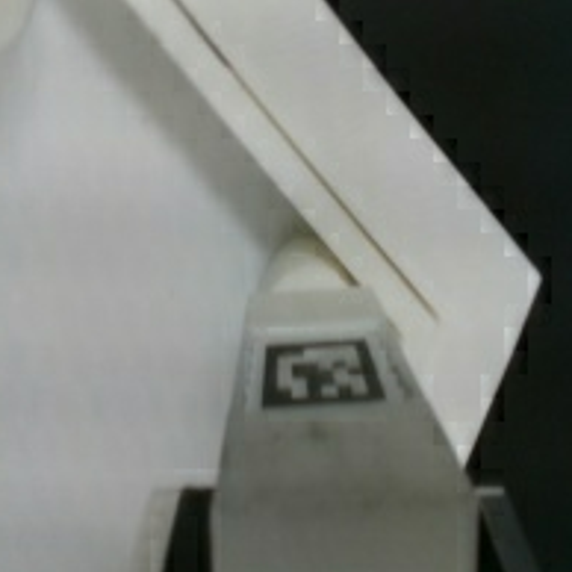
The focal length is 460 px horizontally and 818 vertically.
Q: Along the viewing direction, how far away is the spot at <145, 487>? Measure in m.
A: 0.157
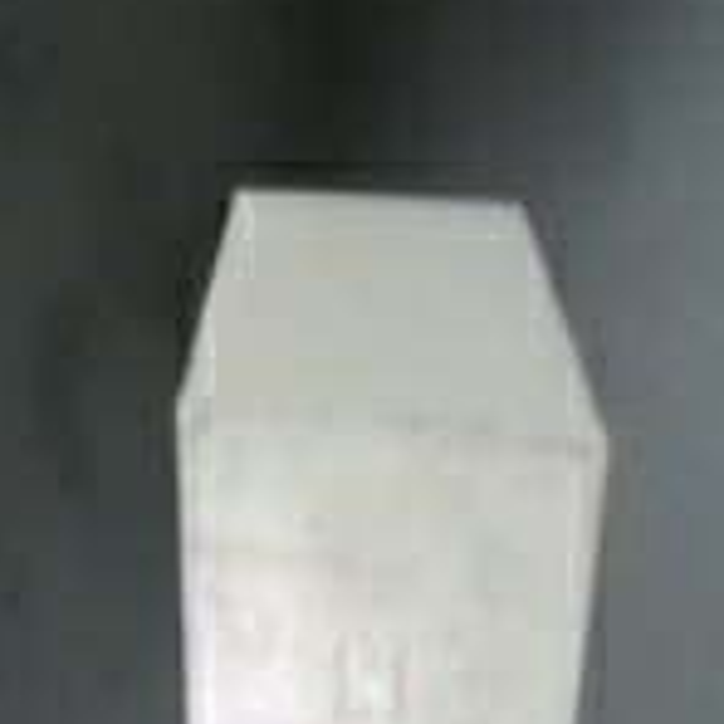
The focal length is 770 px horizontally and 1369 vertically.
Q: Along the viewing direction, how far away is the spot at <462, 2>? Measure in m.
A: 0.129
